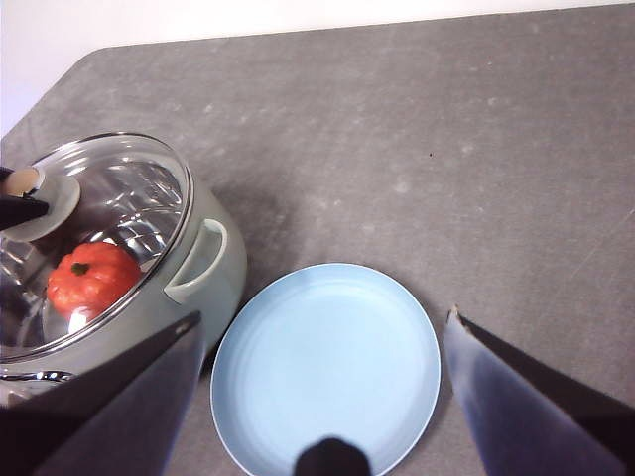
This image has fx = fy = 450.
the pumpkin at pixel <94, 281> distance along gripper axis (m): 0.239
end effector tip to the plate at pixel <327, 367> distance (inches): 11.0
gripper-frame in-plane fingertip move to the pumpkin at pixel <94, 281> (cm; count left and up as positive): [20.2, -10.7]
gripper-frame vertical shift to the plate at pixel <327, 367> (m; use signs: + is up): -0.181
